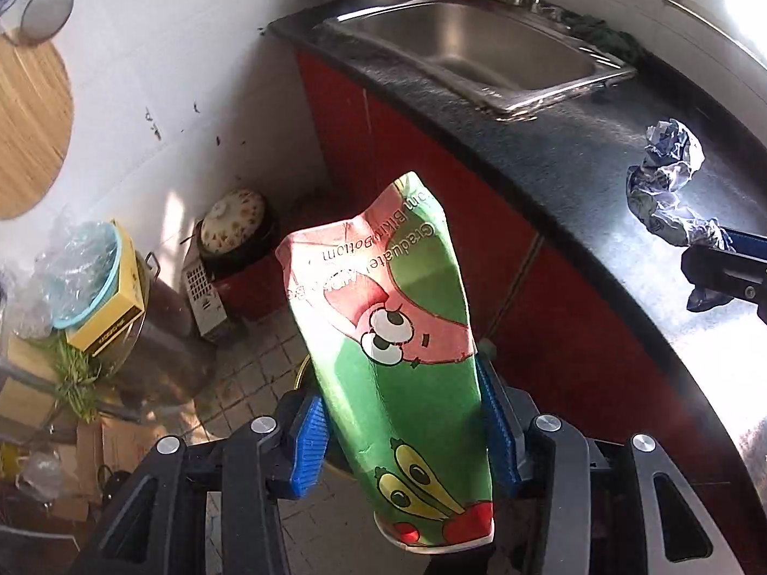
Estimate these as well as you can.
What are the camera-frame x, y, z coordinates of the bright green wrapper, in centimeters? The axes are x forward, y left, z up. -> (10.0, 0.8, -0.4)
